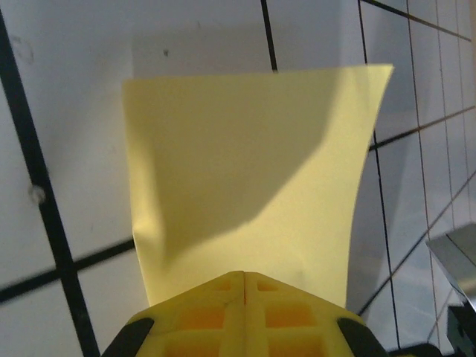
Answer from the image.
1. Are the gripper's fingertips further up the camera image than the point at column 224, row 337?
yes
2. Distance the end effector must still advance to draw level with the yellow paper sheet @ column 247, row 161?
2.3 cm
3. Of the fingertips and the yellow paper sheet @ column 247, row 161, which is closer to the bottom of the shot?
the fingertips
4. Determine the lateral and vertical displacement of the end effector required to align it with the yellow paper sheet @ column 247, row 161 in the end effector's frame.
right: 0.2 cm, then up: 3.4 cm
